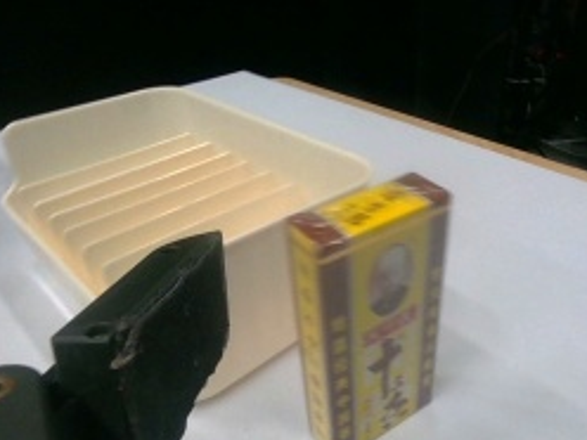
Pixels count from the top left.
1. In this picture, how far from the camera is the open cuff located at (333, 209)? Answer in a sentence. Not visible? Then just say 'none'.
none
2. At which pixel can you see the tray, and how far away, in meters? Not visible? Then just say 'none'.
(114, 180), 0.377 metres
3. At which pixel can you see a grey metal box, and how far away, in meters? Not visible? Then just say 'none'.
none
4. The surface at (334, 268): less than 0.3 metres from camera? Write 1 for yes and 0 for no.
1
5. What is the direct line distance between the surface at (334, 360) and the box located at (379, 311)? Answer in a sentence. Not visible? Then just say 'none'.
In the real scene, the surface at (334, 360) and the box located at (379, 311) are separated by 0.025 metres, point to point.
